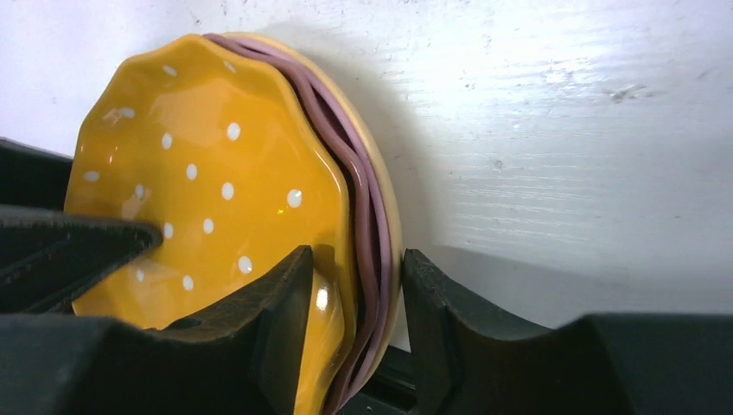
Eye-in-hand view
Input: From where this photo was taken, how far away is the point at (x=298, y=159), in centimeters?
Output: 15.0 centimeters
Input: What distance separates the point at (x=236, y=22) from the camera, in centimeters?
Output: 20.9 centimeters
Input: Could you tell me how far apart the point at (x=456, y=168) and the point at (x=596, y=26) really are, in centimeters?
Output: 6.5 centimeters
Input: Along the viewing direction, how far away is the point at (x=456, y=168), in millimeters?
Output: 153 millimeters
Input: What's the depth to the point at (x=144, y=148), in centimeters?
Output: 20.1 centimeters
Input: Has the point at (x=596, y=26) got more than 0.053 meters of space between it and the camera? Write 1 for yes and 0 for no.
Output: 1
